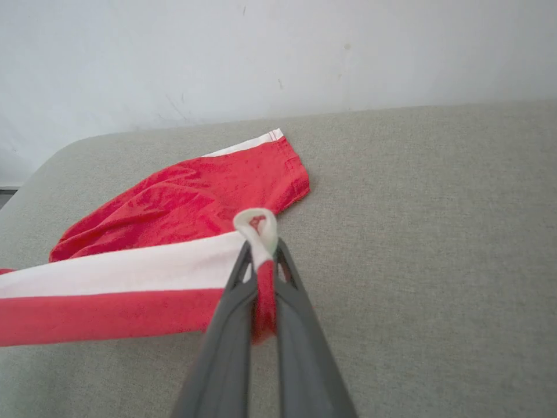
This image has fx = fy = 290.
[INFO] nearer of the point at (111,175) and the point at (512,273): the point at (512,273)
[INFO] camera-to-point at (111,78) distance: 618 millimetres
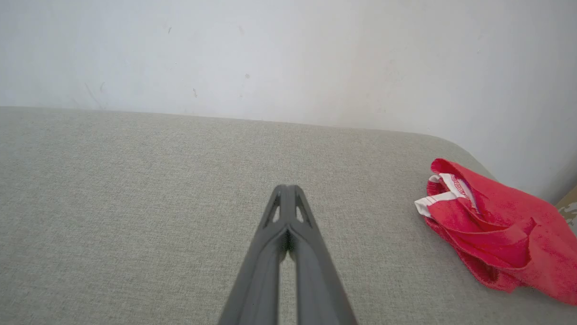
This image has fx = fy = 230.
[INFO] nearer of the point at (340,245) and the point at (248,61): the point at (340,245)
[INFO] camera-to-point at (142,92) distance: 548 millimetres
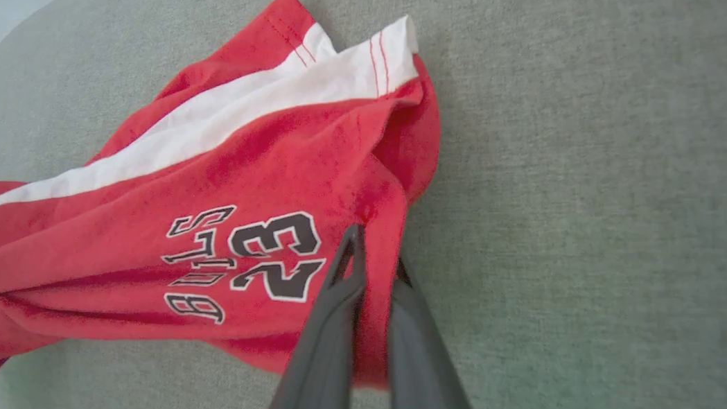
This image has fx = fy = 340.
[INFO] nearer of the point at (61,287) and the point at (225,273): the point at (225,273)
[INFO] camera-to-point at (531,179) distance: 116 millimetres
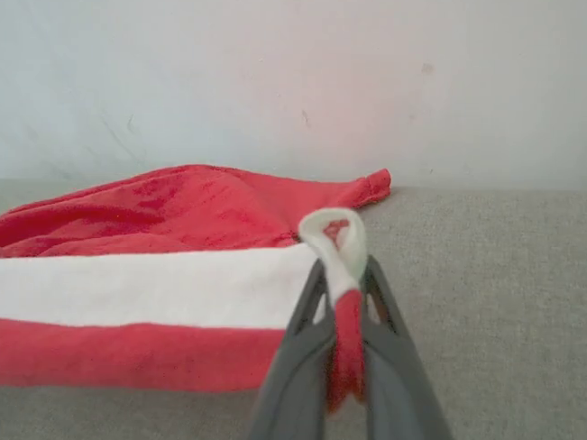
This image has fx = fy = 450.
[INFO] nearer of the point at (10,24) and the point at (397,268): the point at (397,268)
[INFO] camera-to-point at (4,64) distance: 558 millimetres
